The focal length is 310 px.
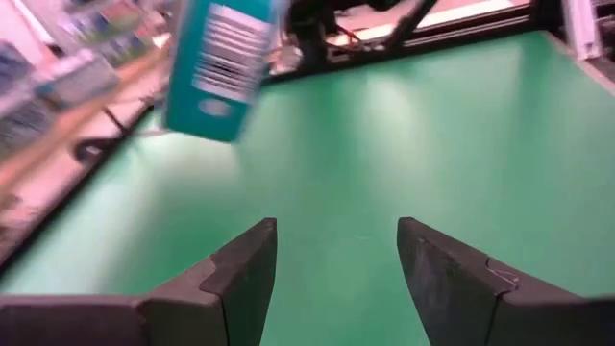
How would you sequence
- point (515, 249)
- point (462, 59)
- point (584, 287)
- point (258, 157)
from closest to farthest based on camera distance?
point (584, 287) < point (515, 249) < point (258, 157) < point (462, 59)

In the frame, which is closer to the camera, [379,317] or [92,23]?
[379,317]

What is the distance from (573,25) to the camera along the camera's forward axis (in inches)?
15.67

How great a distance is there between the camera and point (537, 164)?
28.6 cm

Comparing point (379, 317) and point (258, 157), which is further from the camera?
point (258, 157)

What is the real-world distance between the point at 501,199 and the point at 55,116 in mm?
407

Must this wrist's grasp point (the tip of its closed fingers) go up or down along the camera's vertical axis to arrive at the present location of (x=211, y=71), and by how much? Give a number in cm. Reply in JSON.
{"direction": "up", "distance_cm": 5.4}

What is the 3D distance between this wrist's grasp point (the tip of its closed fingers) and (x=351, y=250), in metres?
0.171

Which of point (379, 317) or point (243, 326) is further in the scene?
point (379, 317)

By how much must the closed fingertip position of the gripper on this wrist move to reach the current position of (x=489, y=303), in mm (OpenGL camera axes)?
(25, -6, 50)

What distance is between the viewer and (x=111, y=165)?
52.3cm

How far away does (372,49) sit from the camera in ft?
1.704

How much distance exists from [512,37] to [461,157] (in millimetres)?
287

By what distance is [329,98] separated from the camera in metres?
0.487

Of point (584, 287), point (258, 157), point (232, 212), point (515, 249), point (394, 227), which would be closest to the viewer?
point (584, 287)

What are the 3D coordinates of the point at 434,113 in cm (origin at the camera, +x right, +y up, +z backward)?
(15.4, 7.7, -38.4)

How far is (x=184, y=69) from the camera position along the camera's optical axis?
4.05 inches

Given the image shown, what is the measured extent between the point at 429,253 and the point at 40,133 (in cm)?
31.9

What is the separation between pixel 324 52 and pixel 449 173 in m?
0.339

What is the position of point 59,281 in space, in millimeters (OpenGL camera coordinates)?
(-283, -118, -347)

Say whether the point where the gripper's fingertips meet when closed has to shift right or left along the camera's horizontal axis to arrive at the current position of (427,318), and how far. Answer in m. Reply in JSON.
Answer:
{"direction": "right", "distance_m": 0.022}

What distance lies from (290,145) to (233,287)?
36.3 cm

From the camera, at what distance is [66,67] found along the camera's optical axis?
299 mm

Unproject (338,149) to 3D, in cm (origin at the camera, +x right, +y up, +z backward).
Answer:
(3.5, 3.3, -38.4)

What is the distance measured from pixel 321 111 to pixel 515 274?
41.8cm

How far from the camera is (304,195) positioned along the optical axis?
0.341m

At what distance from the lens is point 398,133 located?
0.377 meters
